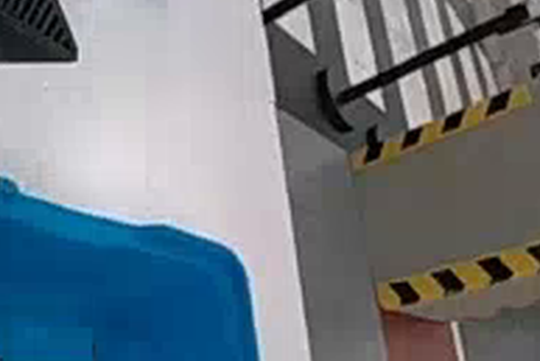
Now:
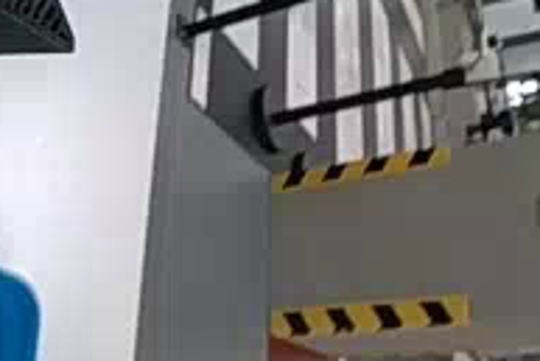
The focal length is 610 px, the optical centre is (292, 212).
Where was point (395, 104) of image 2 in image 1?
[453, 60]
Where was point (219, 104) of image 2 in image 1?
[287, 95]
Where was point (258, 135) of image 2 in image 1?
[329, 117]
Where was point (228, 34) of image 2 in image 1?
[280, 25]
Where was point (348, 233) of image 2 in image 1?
[439, 195]
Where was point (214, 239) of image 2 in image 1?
[309, 225]
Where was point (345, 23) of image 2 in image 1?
out of view
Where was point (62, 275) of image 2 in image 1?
hidden
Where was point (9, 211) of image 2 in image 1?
[181, 202]
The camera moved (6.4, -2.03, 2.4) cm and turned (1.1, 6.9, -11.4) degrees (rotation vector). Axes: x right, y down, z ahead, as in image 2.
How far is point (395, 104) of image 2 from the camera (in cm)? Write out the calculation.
Same point in image 1: (453, 60)
Lens distortion: small
With the camera's turn undone = (453, 60) rotated by (-1.1, -6.9, 11.4) degrees = (401, 103)
Disparity in x = 401 - 395 = 6 px, too small to triangulate
Depth ~ 567.8 cm
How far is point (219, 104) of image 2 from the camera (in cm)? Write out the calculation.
Same point in image 1: (287, 95)
Lens distortion: small
With the camera's turn undone = (287, 95) rotated by (-1.1, -6.9, 11.4) degrees = (236, 100)
Disparity in x = 236 - 219 = 17 px
Pixels from centre = 236 - 292 = -56 px
Depth = (focal length * move right - pixels from centre * move ahead) / disparity = (610 * 6.4 - (-56) * 2.4) / 17 = (3904 - (-134.4)) / 17 = 4038.4 / 17 = 237.6 cm
